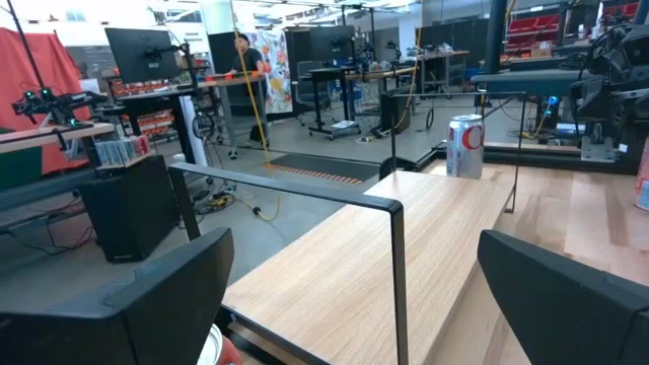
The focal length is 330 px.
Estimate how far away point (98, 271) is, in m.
2.06
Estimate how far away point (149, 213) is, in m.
2.33
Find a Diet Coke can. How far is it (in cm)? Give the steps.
Position in the image: (464, 146)
Edge pixels: (448, 145), (483, 147)
Size in pixels = sqrt((483 - 448)^2 + (147 - 145)^2) = 35 px
Real size ≈ 6.3 cm
Distance = focal length * real size / size in pixels = 330 * 6.3 / 35 = 59.4 cm
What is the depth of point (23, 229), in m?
2.46
